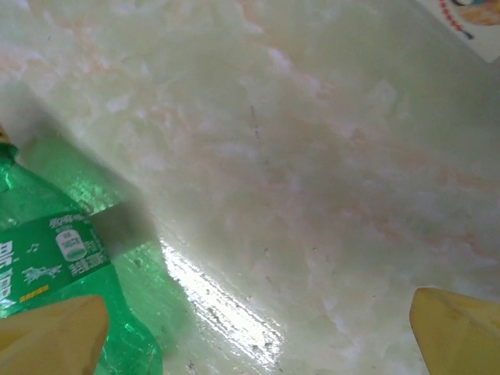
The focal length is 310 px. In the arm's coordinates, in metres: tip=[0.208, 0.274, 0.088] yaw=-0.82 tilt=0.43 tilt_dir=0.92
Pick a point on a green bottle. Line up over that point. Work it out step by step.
Green bottle: pixel (55, 259)
Spot straight below the gripper: (267, 252)
Gap right in the picture ≈ -0.088 m
Gap up in the picture ≈ 0.008 m, ignoring height (the point only appears below the landing spot because of the viewpoint)
Picture right, in the arm's axes = (cos(yaw), sin(yaw)) = (cos(-0.82), sin(-0.82)) = (0.682, -0.731)
Picture up, in the arm's axes = (-sin(yaw), cos(yaw)) = (0.731, 0.682)
Move = gap right × picture right + gap up × picture up = -0.088 × (0.682, -0.731) + 0.008 × (0.731, 0.682) = (-0.054, 0.070) m
Target = tip + move = (0.208, 0.274) + (-0.054, 0.070) = (0.154, 0.344) m
Distance to move = √((-0.054)² + 0.070²) = 0.088 m
Lined up before moving (within 0.02 m)? 0.088 ≥ 0.02, so no
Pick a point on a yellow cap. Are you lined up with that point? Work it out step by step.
Yellow cap: pixel (4, 138)
Spot straight below the gripper: (267, 252)
Gap right in the picture ≈ -0.127 m
Gap up in the picture ≈ 0.063 m
Picture right, in the arm's axes = (cos(yaw), sin(yaw)) = (cos(-0.82), sin(-0.82)) = (0.682, -0.731)
Picture up, in the arm's axes = (-sin(yaw), cos(yaw)) = (0.731, 0.682)
Move = gap right × picture right + gap up × picture up = -0.127 × (0.682, -0.731) + 0.063 × (0.731, 0.682) = (-0.041, 0.136) m
Target = tip + move = (0.208, 0.274) + (-0.041, 0.136) = (0.167, 0.410) m
Distance to move = √((-0.041)² + 0.136²) = 0.142 m
Lined up (within 0.02 m)? 0.142 ≥ 0.02, so no
